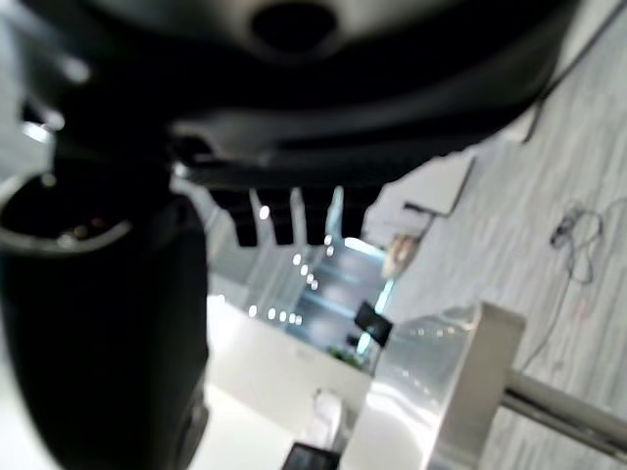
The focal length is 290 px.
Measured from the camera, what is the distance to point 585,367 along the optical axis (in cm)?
88.2

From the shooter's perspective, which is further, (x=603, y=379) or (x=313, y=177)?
(x=603, y=379)

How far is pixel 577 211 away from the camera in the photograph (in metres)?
1.177

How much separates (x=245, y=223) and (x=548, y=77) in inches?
3.94

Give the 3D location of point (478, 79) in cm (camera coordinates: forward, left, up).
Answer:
(5.3, -3.0, 2.9)

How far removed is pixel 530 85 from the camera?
0.181 feet

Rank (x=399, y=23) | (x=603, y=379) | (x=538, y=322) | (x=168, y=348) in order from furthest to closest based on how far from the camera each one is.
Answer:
(x=538, y=322) > (x=603, y=379) > (x=168, y=348) > (x=399, y=23)

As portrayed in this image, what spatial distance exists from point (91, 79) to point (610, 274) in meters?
1.347

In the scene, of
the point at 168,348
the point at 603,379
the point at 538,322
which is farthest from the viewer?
the point at 538,322

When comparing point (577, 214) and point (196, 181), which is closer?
point (196, 181)

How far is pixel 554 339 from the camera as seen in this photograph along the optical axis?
1.014 meters

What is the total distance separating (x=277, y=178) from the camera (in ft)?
0.237

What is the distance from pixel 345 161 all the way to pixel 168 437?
79mm

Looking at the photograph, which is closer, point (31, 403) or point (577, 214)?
point (31, 403)

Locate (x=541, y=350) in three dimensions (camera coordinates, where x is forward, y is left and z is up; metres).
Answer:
(1.040, -0.802, -0.370)

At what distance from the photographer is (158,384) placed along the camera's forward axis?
65 mm

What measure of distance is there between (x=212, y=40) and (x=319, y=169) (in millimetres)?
33

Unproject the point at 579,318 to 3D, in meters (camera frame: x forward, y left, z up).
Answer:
(0.967, -0.873, -0.242)

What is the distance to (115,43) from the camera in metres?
0.042

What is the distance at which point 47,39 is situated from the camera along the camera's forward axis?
4.1 cm

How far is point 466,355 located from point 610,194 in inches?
49.63

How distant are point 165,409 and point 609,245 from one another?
139.5 centimetres

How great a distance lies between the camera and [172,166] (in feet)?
0.202
